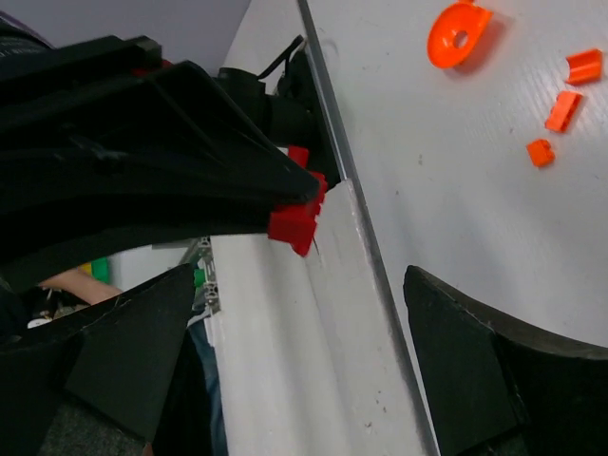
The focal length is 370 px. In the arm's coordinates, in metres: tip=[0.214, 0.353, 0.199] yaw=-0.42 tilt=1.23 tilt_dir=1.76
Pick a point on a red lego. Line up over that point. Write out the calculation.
Red lego: pixel (296, 224)
Spot straight below the gripper: (543, 255)
Gap right in the image ~ -0.006 m
Gap up in the image ~ 0.019 m
Image right, in the arm's axes = (cos(yaw), sin(yaw)) = (cos(-0.42), sin(-0.42)) = (0.913, -0.408)
Image up, in the arm's axes = (-sin(yaw), cos(yaw)) = (0.408, 0.913)
Move = gap right * image right + gap up * image up = -0.006 * (0.913, -0.408) + 0.019 * (0.408, 0.913) = (0.002, 0.020) m
New position = tip + move = (0.214, 0.353) + (0.002, 0.020) = (0.216, 0.373) m
Length of the move = sqrt(0.002**2 + 0.020**2) = 0.02010 m
Lined up before the move (within 0.02 m)? 0.02010 >= 0.02, so no
